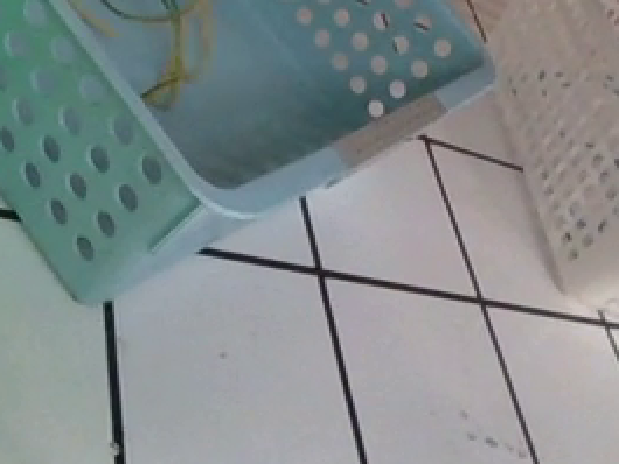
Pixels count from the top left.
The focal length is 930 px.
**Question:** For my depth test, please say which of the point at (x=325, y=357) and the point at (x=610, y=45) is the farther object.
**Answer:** point at (x=610, y=45)

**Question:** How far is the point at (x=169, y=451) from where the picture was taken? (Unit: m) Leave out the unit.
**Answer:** 0.307

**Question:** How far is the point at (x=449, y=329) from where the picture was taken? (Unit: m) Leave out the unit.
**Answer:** 0.427

